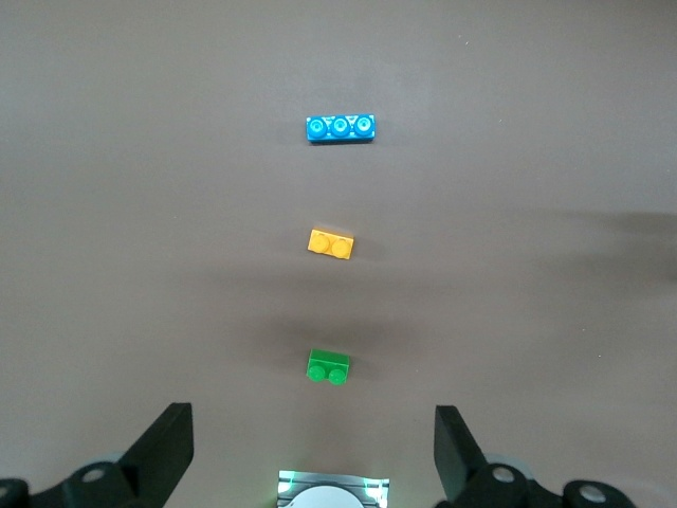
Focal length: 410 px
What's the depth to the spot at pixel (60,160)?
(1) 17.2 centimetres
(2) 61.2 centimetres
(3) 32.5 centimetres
(2) 61.2 centimetres

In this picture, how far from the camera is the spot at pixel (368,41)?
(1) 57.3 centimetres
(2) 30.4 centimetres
(1) 57.3 centimetres

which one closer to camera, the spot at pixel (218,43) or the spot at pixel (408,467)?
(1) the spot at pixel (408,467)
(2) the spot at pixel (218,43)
(2) the spot at pixel (218,43)

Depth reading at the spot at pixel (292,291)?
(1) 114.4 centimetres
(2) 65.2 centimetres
(2) 65.2 centimetres

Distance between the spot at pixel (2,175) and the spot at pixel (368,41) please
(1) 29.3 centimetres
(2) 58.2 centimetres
(2) 58.2 centimetres

